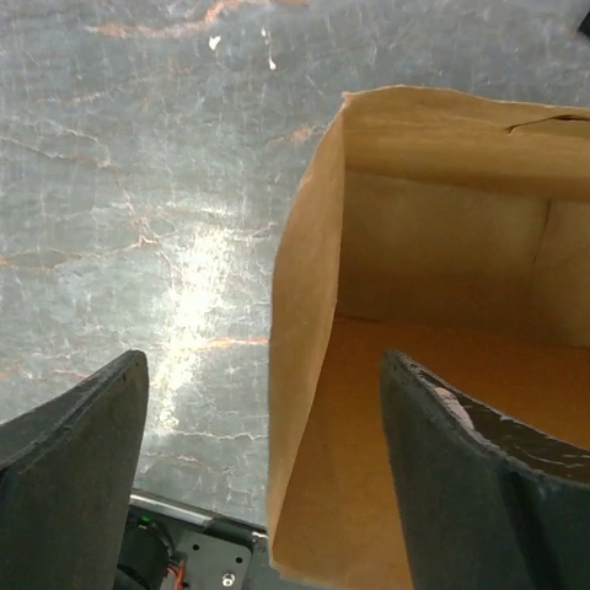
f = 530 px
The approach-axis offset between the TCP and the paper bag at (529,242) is 20cm.
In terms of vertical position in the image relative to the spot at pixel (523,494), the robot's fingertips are further up.
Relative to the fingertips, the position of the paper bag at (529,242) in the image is higher.
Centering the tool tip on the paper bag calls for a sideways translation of 20cm to the right.
